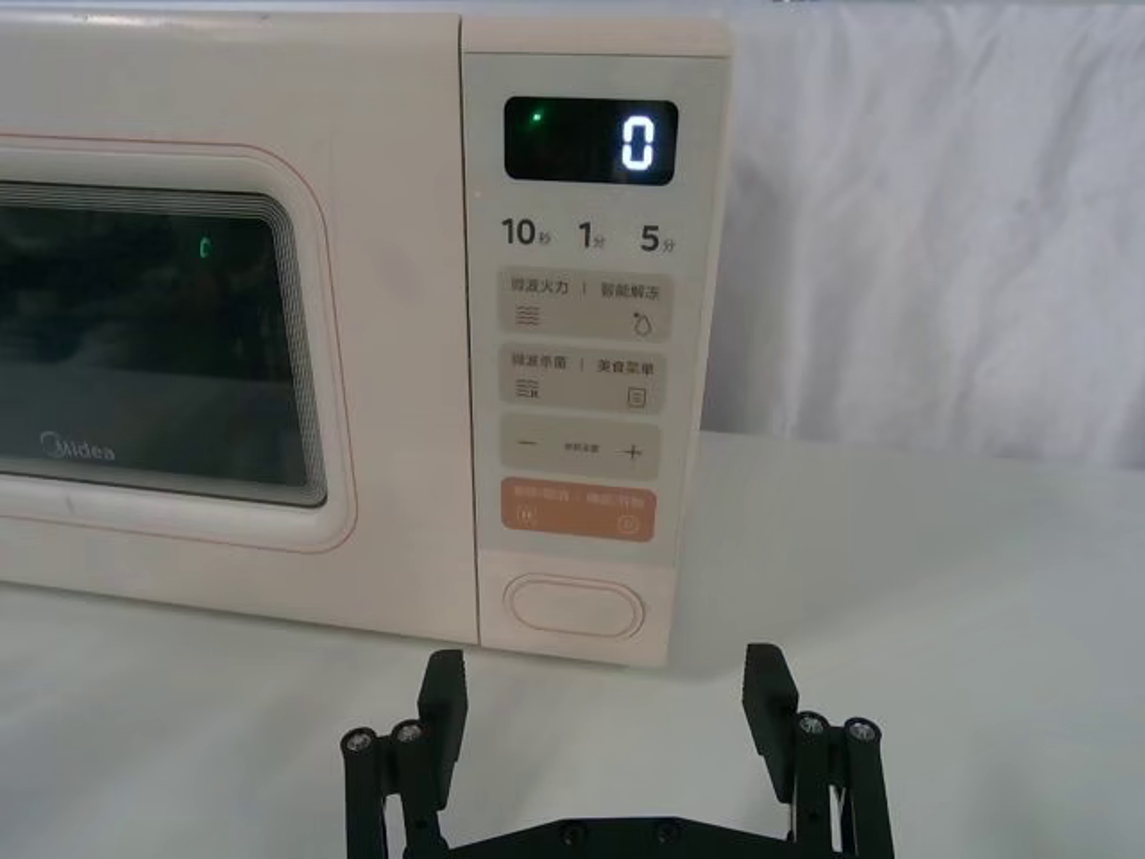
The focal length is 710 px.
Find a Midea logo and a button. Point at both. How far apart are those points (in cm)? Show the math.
Midea logo: at (61, 448), depth ~ 30.1 cm
Button: at (555, 603), depth ~ 28.9 cm
Gap in the image plane ~ 22.2 cm
Depth gap = 30.1 - 28.9 = 1.2 cm
Straight-line distance = sqrt(gap in the image plane**2 + depth gap**2) = sqrt(22.2**2 + 1.2**2) = 22.2 cm
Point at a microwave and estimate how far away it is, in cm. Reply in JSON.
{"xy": [360, 278], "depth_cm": 24.3}
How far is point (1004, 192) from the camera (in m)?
0.521
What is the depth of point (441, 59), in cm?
20.9
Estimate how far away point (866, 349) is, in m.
0.585
